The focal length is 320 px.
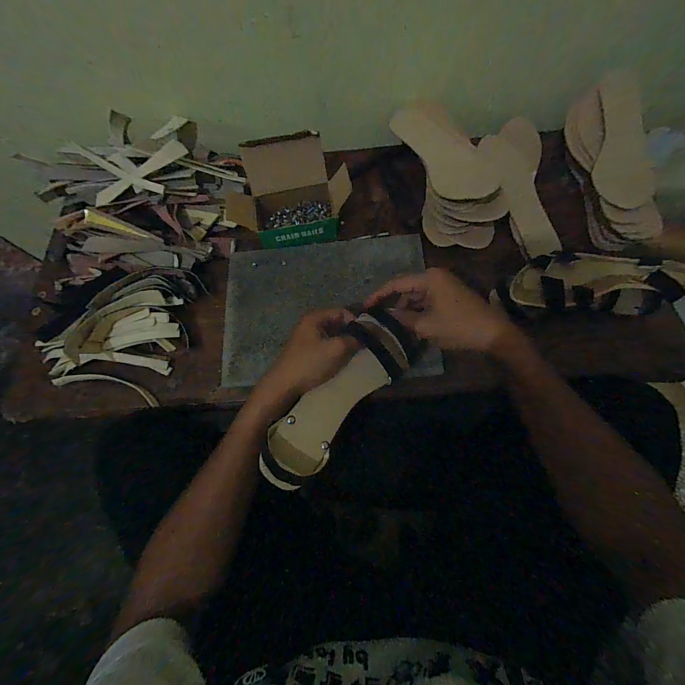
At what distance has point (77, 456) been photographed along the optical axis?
1.221 ft

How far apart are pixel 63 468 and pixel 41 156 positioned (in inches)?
18.41

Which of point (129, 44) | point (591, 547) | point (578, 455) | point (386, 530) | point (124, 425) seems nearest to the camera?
point (591, 547)

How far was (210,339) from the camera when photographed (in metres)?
0.475

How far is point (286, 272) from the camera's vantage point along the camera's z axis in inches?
18.81

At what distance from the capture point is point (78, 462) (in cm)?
36.6

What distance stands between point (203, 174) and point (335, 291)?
0.297 meters

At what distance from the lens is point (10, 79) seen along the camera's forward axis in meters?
0.432

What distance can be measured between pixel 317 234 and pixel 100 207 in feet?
1.088

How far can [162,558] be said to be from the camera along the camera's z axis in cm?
28.1

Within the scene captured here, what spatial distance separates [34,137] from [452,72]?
2.111 ft

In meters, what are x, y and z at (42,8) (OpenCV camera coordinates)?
(-0.381, -0.425, 0.407)

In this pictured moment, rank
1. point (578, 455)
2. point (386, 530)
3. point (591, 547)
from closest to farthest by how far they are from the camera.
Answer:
point (591, 547) < point (578, 455) < point (386, 530)

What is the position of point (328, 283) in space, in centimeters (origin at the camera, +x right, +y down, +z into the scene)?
(-2.0, -8.6, 46.8)

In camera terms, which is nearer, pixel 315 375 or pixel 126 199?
pixel 315 375

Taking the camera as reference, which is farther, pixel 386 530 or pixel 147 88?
pixel 147 88

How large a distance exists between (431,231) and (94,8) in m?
0.544

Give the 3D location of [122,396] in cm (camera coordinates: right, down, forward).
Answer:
(-29.8, 7.4, 43.3)

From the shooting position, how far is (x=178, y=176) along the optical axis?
489 mm

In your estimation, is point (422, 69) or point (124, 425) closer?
point (124, 425)

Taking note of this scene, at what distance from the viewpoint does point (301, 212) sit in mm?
511

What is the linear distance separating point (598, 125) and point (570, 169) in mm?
62

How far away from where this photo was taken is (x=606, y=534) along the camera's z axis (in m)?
0.269
